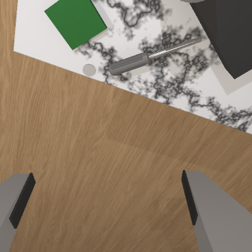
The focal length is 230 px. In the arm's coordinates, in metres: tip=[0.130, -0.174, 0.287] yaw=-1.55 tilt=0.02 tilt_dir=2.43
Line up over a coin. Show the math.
Coin: at (88, 69)
Going straight down, the gripper lands at: (123, 26)
Gap right in the picture ~ -0.060 m
Gap up in the picture ~ -0.068 m
Picture right, in the arm's axes = (cos(yaw), sin(yaw)) = (cos(-1.55), sin(-1.55)) = (0.021, -1.000)
Picture up, in the arm's axes = (-sin(yaw), cos(yaw)) = (1.000, 0.021)
Move = gap right * picture right + gap up * picture up = -0.060 * (0.021, -1.000) + (-0.068) * (1.000, 0.021) = (-0.069, 0.059) m
Target = tip + move = (0.130, -0.174) + (-0.069, 0.059) = (0.061, -0.115) m
Length of the move = sqrt((-0.069)**2 + 0.059**2) = 0.091 m
Lined up before the move (within 0.02 m)? 0.091 >= 0.02, so no
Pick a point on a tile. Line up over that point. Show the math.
Tile: at (76, 18)
Going straight down, the gripper lands at: (123, 26)
Gap right in the picture ~ -0.069 m
Gap up in the picture ~ 0.014 m
Picture right, in the arm's axes = (cos(yaw), sin(yaw)) = (cos(-1.55), sin(-1.55)) = (0.021, -1.000)
Picture up, in the arm's axes = (-sin(yaw), cos(yaw)) = (1.000, 0.021)
Move = gap right * picture right + gap up * picture up = -0.069 * (0.021, -1.000) + 0.014 * (1.000, 0.021) = (0.013, 0.069) m
Target = tip + move = (0.130, -0.174) + (0.013, 0.069) = (0.143, -0.105) m
Length of the move = sqrt(0.013**2 + 0.069**2) = 0.070 m
Lined up before the move (within 0.02 m)? 0.070 >= 0.02, so no
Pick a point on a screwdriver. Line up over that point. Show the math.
Screwdriver: at (145, 58)
Going straight down, the gripper lands at: (123, 26)
Gap right in the picture ~ 0.033 m
Gap up in the picture ~ -0.042 m
Picture right, in the arm's axes = (cos(yaw), sin(yaw)) = (cos(-1.55), sin(-1.55)) = (0.021, -1.000)
Picture up, in the arm's axes = (-sin(yaw), cos(yaw)) = (1.000, 0.021)
Move = gap right * picture right + gap up * picture up = 0.033 * (0.021, -1.000) + (-0.042) * (1.000, 0.021) = (-0.041, -0.034) m
Target = tip + move = (0.130, -0.174) + (-0.041, -0.034) = (0.089, -0.208) m
Length of the move = sqrt((-0.041)**2 + (-0.034)**2) = 0.053 m
Lined up before the move (within 0.02 m)? 0.053 >= 0.02, so no
